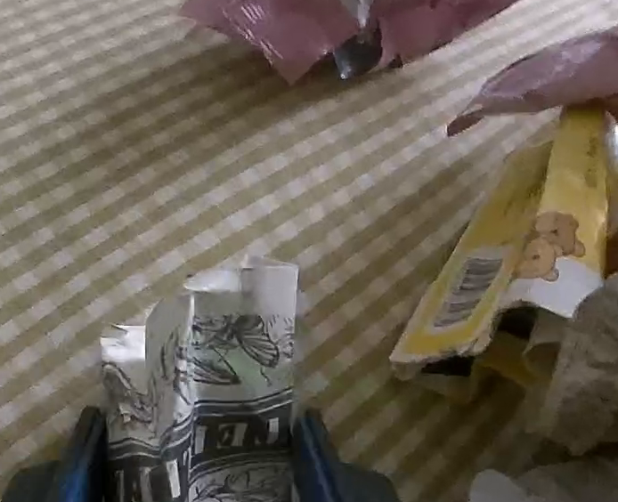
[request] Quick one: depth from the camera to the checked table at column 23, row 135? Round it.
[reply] 15 cm
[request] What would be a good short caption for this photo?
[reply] Gripper among discarded packaging
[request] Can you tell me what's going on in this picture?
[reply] A gripper is at a crumpled black-and-white printed paper on a checked surface, with a flattened yellow box decorated with cartoon bears and pinkish wrappers nearby.
